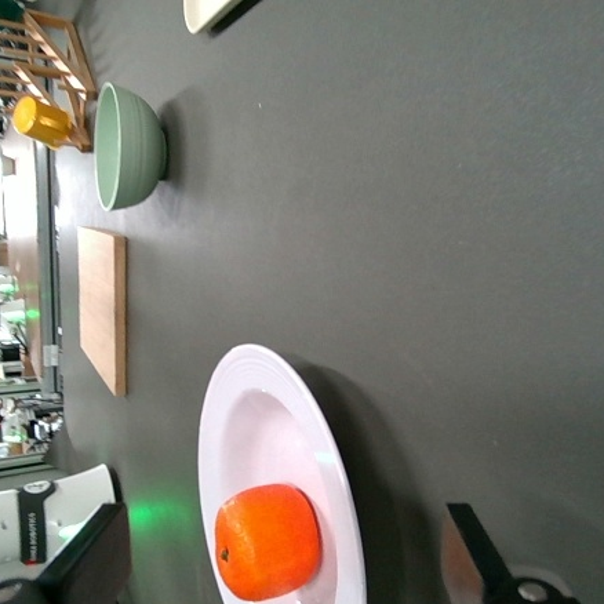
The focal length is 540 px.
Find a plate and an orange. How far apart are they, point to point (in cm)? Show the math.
Plate: at (265, 433), depth ≈ 37.5 cm
Orange: at (268, 537), depth ≈ 30.3 cm
Difference in the image plane ≈ 4.6 cm
Depth difference = 37.5 - 30.3 = 7.2 cm
Distance = √(difference in the image plane² + depth difference²) = √(4.6² + 7.2²) = 8.5 cm
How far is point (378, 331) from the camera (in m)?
0.280
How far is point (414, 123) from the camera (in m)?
0.252
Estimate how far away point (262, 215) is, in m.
0.386
